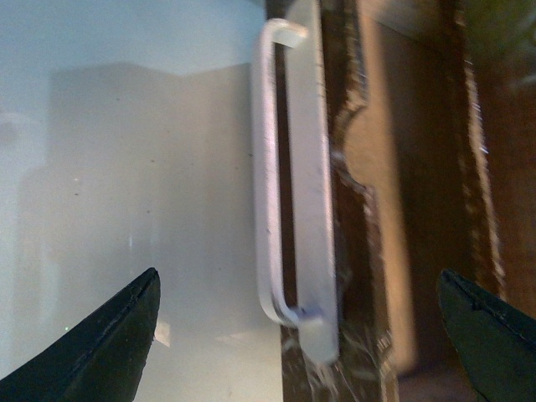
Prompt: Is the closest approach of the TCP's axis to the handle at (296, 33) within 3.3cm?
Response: No.

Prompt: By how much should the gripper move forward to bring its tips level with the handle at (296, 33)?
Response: 5.8in.

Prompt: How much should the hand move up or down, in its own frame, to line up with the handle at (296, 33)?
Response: Up: 2.3in.

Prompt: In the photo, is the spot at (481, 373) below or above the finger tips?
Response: Below.

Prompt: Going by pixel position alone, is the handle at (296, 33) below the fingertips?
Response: No.

